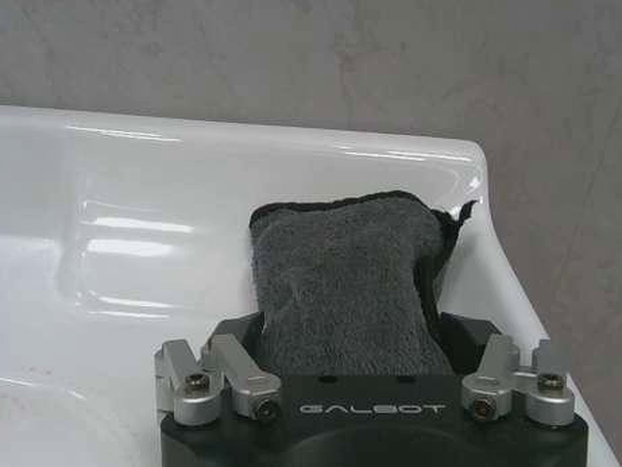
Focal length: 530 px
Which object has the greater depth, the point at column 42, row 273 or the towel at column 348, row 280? the point at column 42, row 273
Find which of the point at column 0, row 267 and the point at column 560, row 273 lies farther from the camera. the point at column 560, row 273
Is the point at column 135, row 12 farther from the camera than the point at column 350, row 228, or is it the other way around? the point at column 135, row 12
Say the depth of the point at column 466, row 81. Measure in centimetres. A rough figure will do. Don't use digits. twenty-eight centimetres
